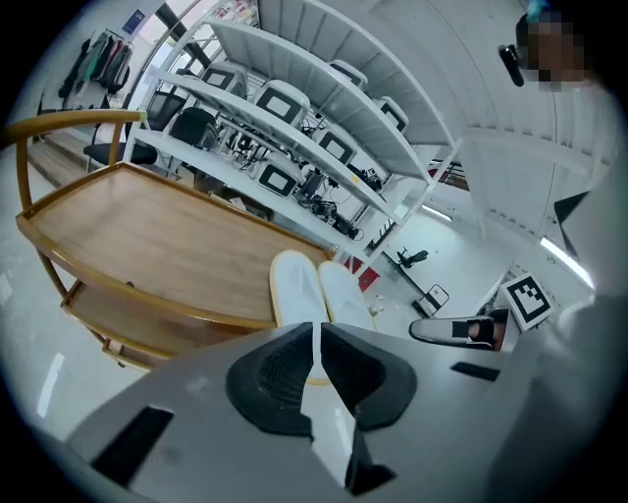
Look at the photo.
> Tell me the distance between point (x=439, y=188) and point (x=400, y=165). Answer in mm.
It's about 3640 mm.
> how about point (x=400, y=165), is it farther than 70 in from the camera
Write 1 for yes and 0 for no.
0
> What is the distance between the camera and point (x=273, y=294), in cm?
Maybe 21.2 cm.
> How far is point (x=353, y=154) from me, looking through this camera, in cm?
It's roughly 92.2 cm from the lens.
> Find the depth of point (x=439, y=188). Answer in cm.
That's 331.3 cm.
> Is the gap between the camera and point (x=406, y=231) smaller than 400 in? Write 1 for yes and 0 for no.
1
